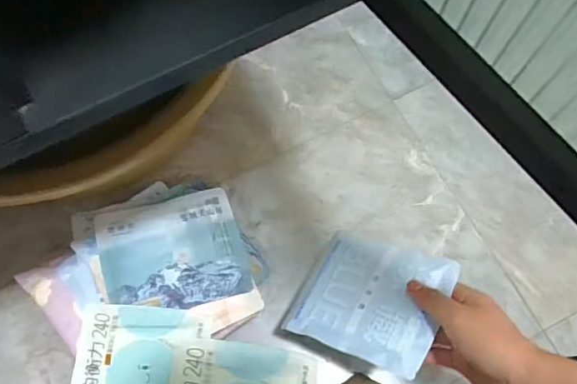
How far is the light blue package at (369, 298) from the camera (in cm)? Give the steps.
Endpoints: (301, 287), (433, 341)
Actual size ~ 12.5 cm
Size in pixels = sqrt((433 - 301)**2 + (341 - 287)**2) = 143 px
Focal length ~ 500 px
Depth = focal length * actual size / size in pixels = 500 * 12.5 / 143 = 43.7 cm
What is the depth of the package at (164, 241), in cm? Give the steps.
Endpoints: (99, 273), (242, 240)
Actual size ~ 14.1 cm
Size in pixels = sqrt((242 - 99)**2 + (273 - 240)**2) = 147 px
Depth = focal length * actual size / size in pixels = 500 * 14.1 / 147 = 48.0 cm
